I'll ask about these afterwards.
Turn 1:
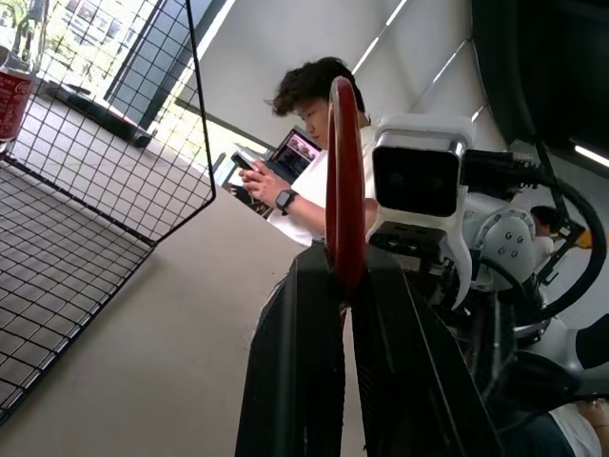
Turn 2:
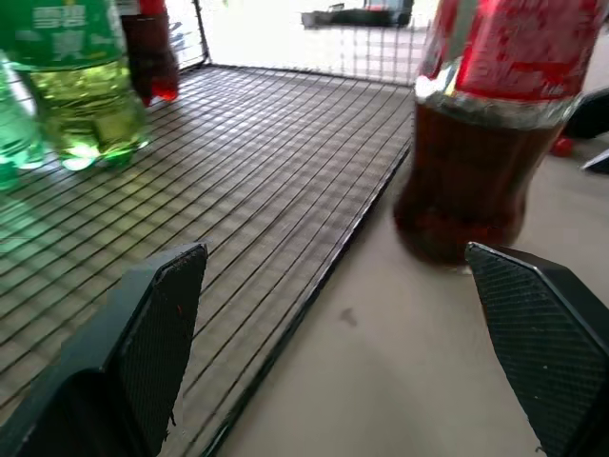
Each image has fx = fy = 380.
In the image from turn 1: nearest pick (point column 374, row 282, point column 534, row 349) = point column 374, row 282
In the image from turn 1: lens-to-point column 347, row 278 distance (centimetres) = 8
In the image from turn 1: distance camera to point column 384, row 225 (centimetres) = 21
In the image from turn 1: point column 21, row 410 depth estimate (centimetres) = 16
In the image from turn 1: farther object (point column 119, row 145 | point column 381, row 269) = point column 119, row 145
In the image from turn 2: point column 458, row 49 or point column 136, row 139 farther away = point column 136, row 139
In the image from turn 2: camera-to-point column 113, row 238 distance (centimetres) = 19
